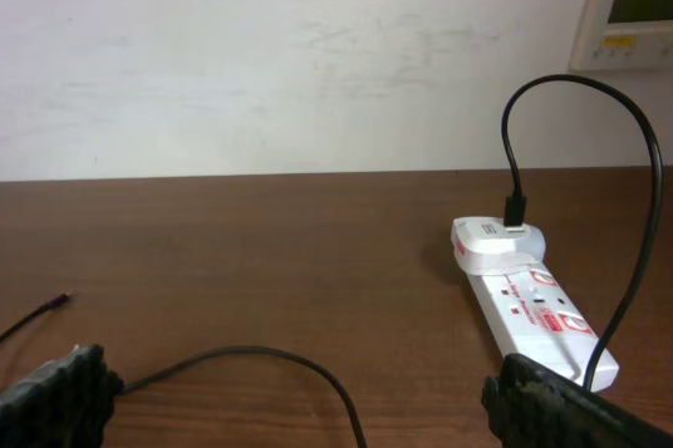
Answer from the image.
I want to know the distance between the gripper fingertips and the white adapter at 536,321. around 27.1 cm
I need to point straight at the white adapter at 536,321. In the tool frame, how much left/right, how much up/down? right by 17.1 cm / down by 12.2 cm
